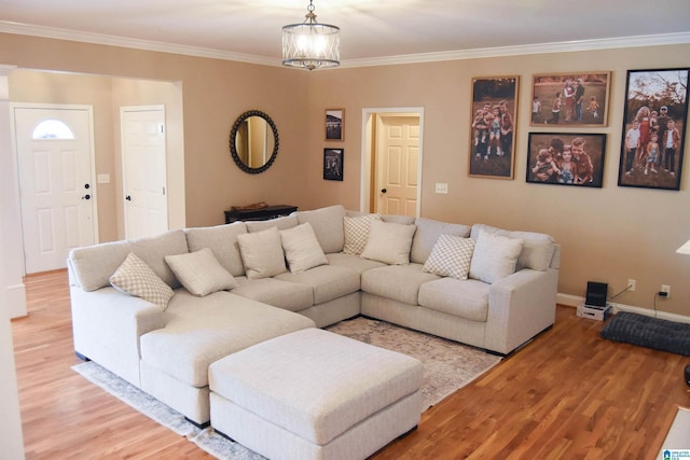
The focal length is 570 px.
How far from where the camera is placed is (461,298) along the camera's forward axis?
4523 mm

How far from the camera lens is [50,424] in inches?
132

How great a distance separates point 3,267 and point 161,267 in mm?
2202

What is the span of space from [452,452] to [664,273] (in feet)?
10.9

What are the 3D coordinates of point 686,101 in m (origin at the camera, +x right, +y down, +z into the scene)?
(3.00, -1.13, 5.03)

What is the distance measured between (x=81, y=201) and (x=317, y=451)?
5.66 m

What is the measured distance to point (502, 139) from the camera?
6.09 m

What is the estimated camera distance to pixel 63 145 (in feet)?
22.8

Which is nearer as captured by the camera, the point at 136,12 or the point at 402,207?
the point at 136,12

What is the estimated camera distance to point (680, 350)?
4.56 metres

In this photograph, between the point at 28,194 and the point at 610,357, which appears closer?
the point at 610,357

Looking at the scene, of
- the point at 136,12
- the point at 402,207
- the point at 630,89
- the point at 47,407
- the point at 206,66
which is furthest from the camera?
the point at 402,207

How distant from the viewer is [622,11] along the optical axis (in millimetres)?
4086

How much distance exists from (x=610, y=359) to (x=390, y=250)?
2.09 metres

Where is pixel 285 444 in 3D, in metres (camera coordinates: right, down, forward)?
(-0.30, 1.07, 2.84)

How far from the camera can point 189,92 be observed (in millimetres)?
6309

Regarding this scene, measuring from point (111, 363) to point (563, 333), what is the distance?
146 inches

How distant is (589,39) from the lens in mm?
5320

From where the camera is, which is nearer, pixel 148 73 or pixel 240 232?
pixel 240 232

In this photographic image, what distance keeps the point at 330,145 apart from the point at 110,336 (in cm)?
438

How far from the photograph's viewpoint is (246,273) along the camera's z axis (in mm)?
4883

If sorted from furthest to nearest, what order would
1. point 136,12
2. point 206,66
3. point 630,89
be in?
point 206,66 → point 630,89 → point 136,12

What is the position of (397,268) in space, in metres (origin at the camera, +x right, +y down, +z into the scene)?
(0.48, 0.36, 5.27)
